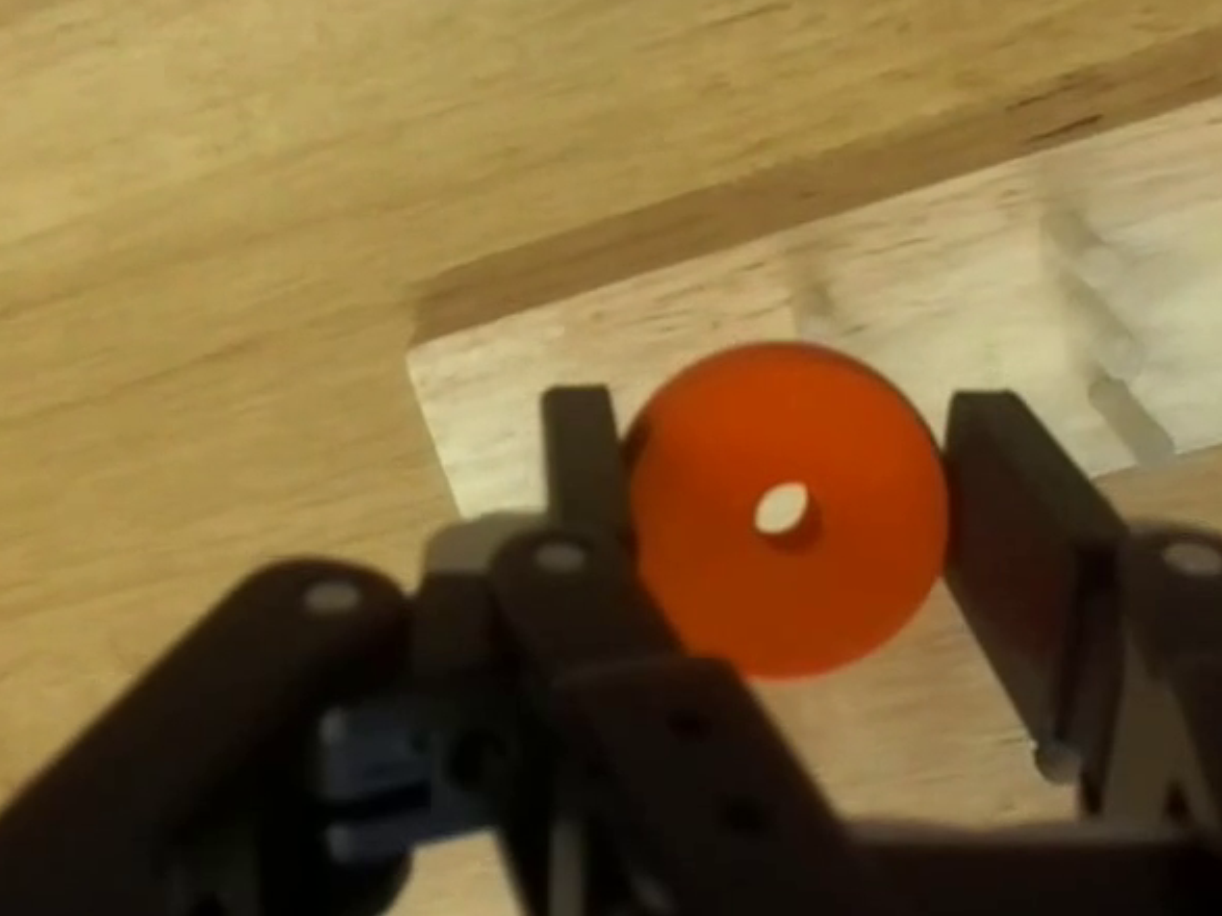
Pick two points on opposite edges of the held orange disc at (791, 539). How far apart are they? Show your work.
Physical size ≈ 3.6 cm
Endpoints: (776, 341), (802, 677)
Size in the image = √((802 − 776)² + (677 − 341)²) = 337 px
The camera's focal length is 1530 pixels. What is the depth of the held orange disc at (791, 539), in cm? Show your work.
Depth = focal length × physical size / size in the image = 1530 × 3.6 / 337 = 16.3 cm
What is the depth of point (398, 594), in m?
0.12
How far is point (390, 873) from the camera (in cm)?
12.1
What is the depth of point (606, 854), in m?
0.09
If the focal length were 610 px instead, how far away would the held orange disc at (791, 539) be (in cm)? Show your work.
Depth = focal length × physical size / size in the image = 610 × 3.6 / 337 = 6.5 cm
